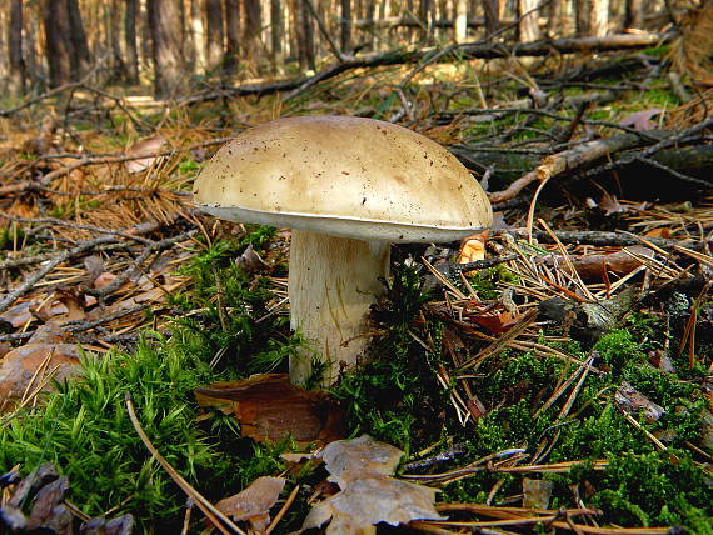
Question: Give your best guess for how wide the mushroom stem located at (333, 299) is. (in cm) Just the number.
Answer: 3.8

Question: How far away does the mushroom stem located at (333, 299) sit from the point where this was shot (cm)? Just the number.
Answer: 27.4

